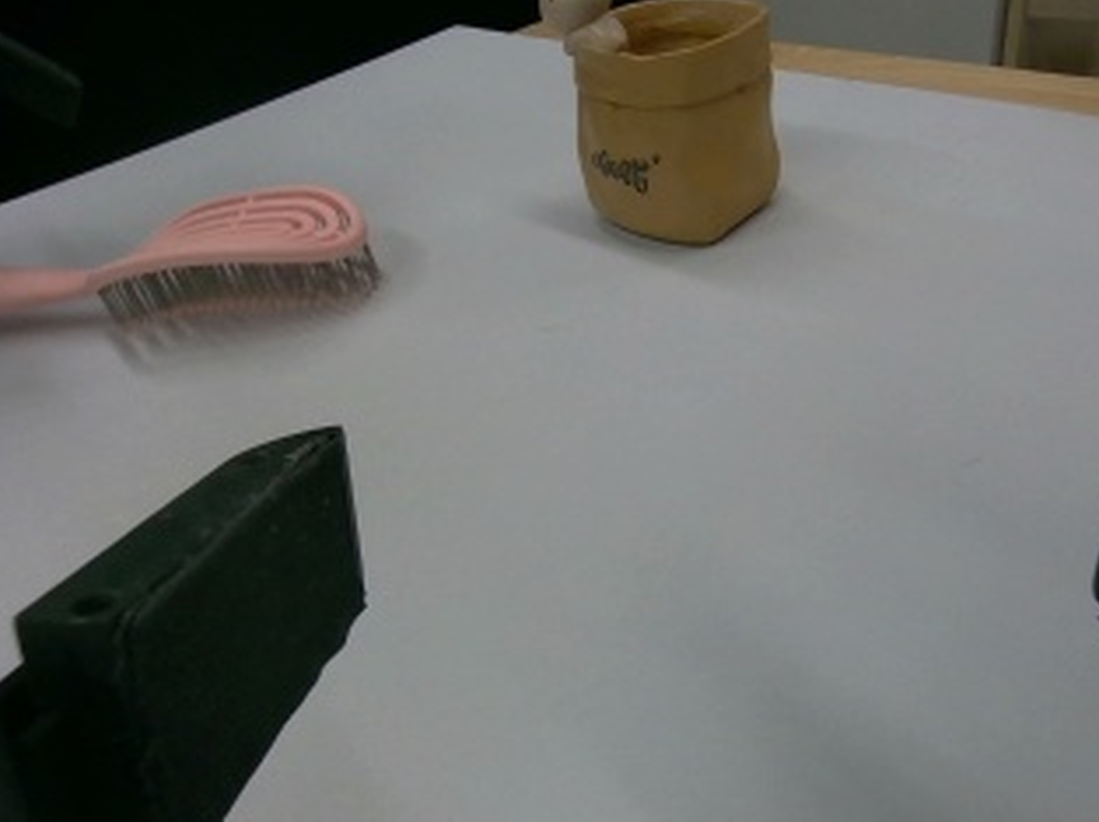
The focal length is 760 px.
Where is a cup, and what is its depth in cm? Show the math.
Position in the image: (677, 120)
Opposite edges: (577, 126), (773, 116)
Size in the image = sqrt((773 - 577)^2 + (126 - 116)^2) = 196 px
Physical size ≈ 7.8 cm
Distance = focal length * physical size / size in the image = 760 * 7.8 / 196 = 30.2 cm
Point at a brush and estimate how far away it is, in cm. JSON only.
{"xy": [215, 253], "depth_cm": 30.5}
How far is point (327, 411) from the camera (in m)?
0.268
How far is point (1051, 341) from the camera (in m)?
0.234
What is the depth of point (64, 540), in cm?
23.8
